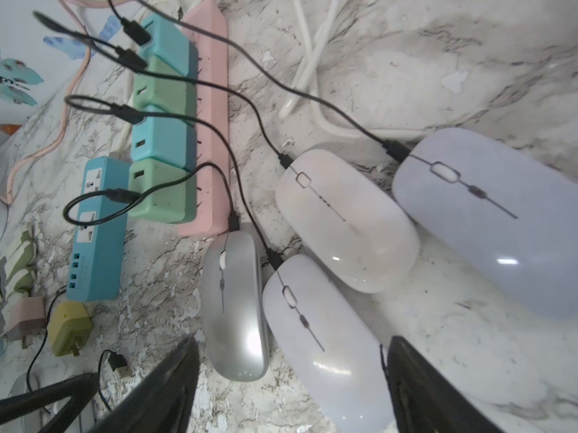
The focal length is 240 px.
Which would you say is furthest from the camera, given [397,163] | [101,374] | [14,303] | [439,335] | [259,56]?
[14,303]

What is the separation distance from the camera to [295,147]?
20.8cm

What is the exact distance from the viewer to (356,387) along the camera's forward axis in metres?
0.14

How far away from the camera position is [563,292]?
0.12m

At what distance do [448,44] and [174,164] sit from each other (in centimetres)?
21.8

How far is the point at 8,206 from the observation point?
47.2 cm

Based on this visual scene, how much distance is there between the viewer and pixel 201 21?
0.805 feet

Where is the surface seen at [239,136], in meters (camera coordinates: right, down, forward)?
(-0.048, -0.073, 0.236)

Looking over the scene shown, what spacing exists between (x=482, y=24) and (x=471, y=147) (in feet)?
0.31

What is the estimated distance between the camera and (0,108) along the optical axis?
510 millimetres

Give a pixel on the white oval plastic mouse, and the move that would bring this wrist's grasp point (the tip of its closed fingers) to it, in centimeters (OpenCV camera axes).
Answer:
[327,375], offset (2.4, 3.9, 5.1)

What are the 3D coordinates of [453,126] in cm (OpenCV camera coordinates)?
(10.7, -5.5, 15.9)

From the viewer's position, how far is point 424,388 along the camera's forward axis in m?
0.07

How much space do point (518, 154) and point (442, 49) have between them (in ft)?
0.30

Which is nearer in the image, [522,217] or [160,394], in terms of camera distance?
[160,394]

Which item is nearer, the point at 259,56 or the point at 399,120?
the point at 399,120

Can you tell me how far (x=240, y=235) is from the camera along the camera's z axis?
20.2cm

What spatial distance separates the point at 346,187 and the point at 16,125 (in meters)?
0.80
